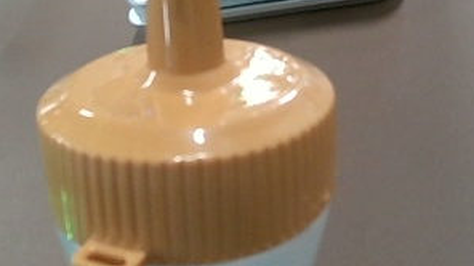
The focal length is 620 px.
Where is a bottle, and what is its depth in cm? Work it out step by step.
Pixel: (191, 138)
Edges: (44, 152), (333, 152)
Size in pixels = 333 - 44 = 289 px
Actual size ≈ 4.5 cm
Depth = focal length * actual size / size in pixels = 620 * 4.5 / 289 = 9.7 cm
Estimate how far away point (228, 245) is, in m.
0.090
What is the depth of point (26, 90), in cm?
47.8
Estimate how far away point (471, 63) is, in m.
0.340
